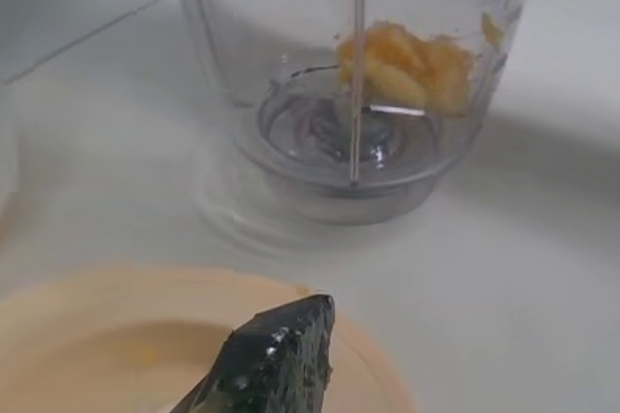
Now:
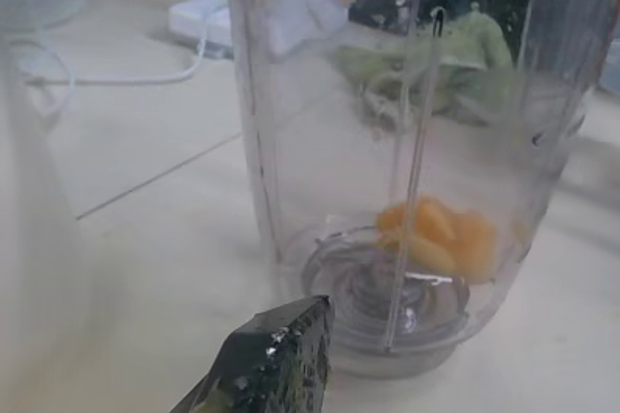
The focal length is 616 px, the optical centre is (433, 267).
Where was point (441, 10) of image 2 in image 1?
out of view
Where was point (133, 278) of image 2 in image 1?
[74, 138]
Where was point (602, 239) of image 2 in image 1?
[588, 83]
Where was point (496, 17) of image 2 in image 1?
out of view
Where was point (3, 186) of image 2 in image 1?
out of view
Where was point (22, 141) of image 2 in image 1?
out of view
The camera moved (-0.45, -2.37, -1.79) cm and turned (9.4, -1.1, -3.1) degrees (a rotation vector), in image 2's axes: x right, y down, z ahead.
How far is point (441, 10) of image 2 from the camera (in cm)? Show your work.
Same point in image 1: out of view, so can't triangulate
Estimated depth ≈ 14.0 cm
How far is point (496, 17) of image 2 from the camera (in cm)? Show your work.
Same point in image 1: out of view, so can't triangulate
Estimated depth ≈ 14.4 cm
